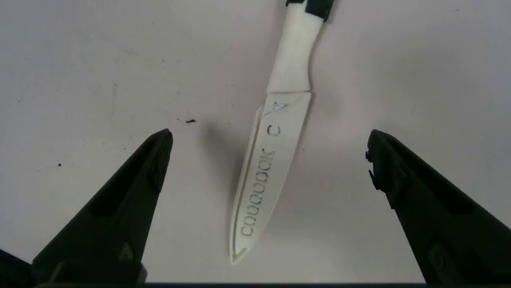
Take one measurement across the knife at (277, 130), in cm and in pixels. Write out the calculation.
Actual size ≈ 2.4 cm
Edge pixels: (253, 124), (299, 136)
Size in the image = √((299 - 253)² + (136 - 124)²) = 48 px
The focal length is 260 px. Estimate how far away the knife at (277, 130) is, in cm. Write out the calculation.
Depth = focal length × actual size / size in the image = 260 × 2.4 / 48 = 13.0 cm
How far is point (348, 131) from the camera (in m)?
0.133
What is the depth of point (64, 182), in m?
0.159
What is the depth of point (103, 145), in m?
0.150
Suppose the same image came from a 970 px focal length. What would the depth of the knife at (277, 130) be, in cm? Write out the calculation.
Depth = focal length × actual size / size in the image = 970 × 2.4 / 48 = 48.5 cm
